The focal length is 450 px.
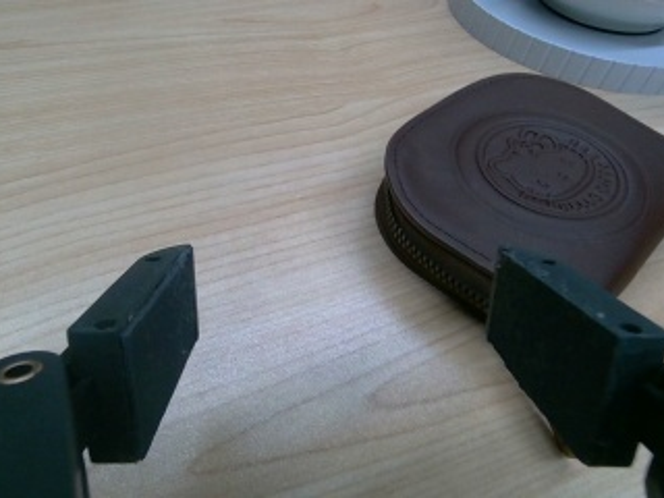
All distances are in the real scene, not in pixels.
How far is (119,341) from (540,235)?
120 millimetres

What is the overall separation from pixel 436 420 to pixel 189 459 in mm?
66

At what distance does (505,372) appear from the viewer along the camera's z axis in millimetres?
137

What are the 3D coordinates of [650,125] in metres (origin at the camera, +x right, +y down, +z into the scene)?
(0.155, -0.060, 0.230)

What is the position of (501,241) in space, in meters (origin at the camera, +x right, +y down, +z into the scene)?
(0.049, -0.002, 0.135)

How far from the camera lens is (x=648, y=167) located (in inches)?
6.35

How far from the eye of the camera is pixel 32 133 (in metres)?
0.18

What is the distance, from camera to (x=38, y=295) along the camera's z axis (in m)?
0.13

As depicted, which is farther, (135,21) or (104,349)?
(135,21)

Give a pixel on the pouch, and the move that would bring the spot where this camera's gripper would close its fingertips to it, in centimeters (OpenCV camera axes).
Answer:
(540,187), offset (6.6, -2.7, 3.6)

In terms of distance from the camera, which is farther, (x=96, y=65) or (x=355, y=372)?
(x=96, y=65)

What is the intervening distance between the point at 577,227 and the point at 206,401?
12.1 cm

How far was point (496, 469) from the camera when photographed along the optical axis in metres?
0.12

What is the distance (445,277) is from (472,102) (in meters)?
0.08

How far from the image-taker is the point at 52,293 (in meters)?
0.13

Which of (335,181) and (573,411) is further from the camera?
(335,181)

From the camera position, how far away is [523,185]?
150 millimetres

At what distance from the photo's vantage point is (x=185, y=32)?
23.9cm
